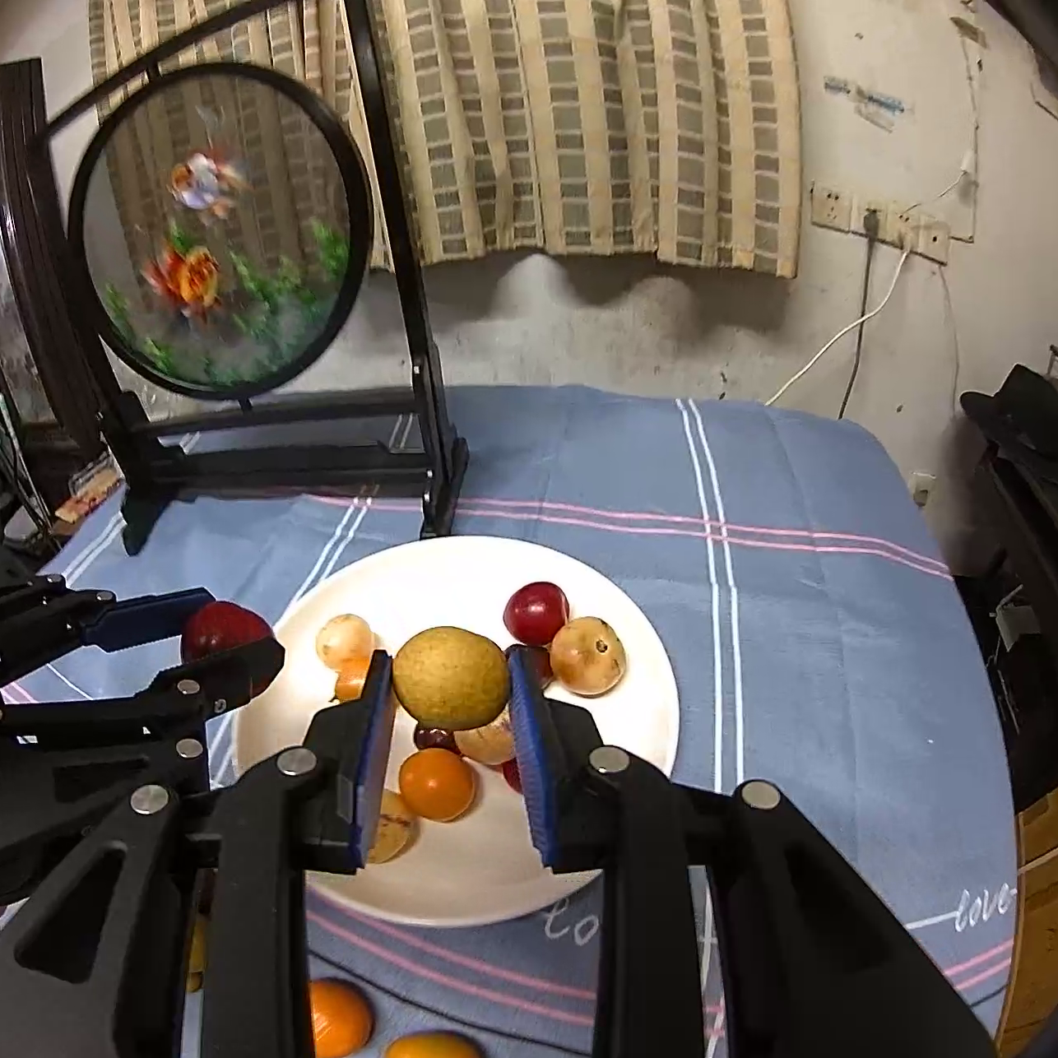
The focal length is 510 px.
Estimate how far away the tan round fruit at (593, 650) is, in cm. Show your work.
Real size ≈ 4.2 cm
Edge pixels: (561, 683), (613, 631)
Apparent size = √((613 − 561)² + (683 − 631)²) = 74 px
Depth = focal length × real size / apparent size = 510 × 4.2 / 74 = 28.9 cm
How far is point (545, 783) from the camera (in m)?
0.075
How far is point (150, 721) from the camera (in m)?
0.110
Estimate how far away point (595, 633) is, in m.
0.278
